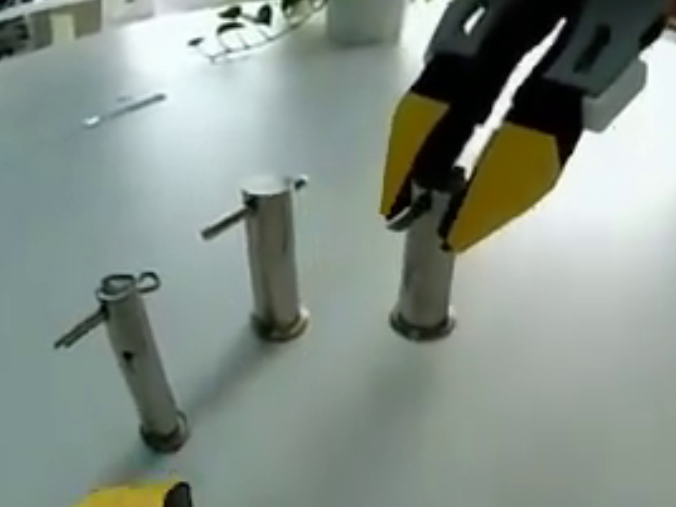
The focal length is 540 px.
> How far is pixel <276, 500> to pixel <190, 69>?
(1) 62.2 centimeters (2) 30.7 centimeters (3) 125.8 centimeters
1
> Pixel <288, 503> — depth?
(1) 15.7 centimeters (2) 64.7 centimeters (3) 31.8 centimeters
1
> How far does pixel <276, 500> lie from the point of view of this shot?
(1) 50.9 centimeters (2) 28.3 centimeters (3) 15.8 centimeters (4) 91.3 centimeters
3
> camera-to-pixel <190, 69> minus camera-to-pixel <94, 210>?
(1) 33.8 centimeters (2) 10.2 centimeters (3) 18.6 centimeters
1
